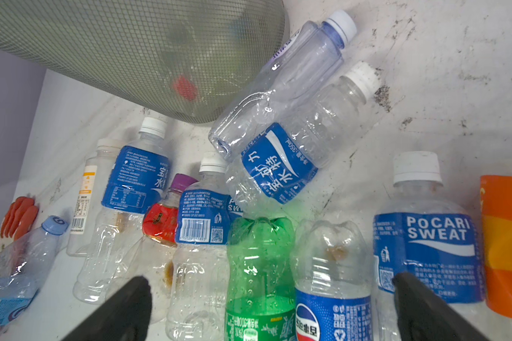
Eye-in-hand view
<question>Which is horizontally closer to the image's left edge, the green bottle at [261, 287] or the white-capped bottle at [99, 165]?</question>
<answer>the white-capped bottle</answer>
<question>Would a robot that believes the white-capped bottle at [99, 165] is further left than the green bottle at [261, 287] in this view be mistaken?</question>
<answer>no</answer>
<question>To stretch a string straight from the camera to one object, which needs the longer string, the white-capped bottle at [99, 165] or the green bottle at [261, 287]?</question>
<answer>the white-capped bottle</answer>
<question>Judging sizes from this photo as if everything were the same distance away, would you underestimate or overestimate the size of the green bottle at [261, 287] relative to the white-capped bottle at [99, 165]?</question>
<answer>overestimate</answer>
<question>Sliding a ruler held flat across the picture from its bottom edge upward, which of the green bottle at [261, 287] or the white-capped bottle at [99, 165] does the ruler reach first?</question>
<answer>the green bottle</answer>
